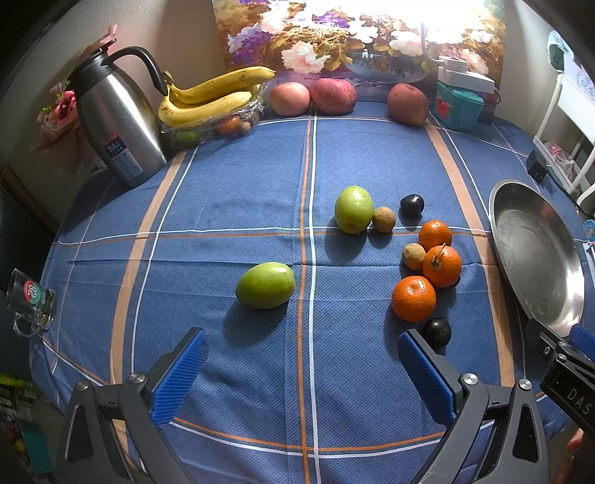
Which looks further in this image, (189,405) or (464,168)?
(464,168)

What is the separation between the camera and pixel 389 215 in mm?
209

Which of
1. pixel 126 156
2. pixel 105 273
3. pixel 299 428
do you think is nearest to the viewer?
pixel 299 428

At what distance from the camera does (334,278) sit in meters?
0.209

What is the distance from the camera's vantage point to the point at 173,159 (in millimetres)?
330

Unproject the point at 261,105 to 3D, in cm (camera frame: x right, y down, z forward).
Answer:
(-6.7, -26.8, 32.1)

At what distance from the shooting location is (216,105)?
27.9 cm

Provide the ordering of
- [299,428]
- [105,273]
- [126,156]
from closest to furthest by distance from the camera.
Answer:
[299,428] → [105,273] → [126,156]

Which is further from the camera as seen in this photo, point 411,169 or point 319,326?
point 411,169

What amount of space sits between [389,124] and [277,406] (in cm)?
41.4

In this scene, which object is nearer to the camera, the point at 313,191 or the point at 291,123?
the point at 313,191

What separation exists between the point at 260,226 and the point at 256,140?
0.169 metres

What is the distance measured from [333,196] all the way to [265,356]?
0.183 m

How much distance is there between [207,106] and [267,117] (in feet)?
0.367

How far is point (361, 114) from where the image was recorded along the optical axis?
1.081 feet

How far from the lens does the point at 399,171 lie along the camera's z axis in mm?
261

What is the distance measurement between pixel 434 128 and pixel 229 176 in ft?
1.172

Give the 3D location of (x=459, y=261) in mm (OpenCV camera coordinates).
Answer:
(134, 0, 160)

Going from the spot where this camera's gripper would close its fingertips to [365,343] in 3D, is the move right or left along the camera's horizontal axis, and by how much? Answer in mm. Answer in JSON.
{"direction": "right", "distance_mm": 55}

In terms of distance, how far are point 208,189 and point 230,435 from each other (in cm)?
28.7

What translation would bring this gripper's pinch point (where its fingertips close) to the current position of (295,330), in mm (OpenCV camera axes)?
(-5, 24, 61)

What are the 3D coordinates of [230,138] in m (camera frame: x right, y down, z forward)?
(-0.119, -0.206, 0.328)

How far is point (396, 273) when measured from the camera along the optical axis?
0.670ft

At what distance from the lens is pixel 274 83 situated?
337 mm

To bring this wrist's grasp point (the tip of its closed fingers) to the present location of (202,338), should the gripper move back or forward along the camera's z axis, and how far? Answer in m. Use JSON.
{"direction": "back", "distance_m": 0.027}

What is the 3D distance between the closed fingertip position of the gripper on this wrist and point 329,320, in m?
0.068

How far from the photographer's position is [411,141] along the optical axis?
0.945 feet
